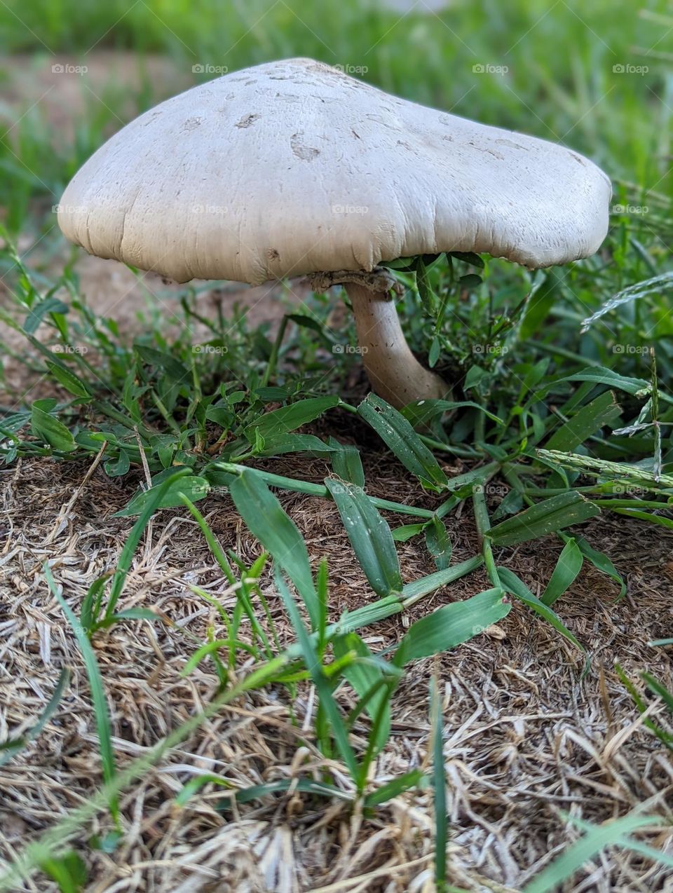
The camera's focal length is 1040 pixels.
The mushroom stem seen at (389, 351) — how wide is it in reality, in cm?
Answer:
1.4 cm.
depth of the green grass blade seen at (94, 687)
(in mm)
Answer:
214 mm.
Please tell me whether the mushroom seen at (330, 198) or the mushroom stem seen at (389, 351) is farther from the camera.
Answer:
The mushroom stem.
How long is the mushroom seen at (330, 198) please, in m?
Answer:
0.126 m.
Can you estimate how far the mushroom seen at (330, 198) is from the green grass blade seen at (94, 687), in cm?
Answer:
11.7 cm.
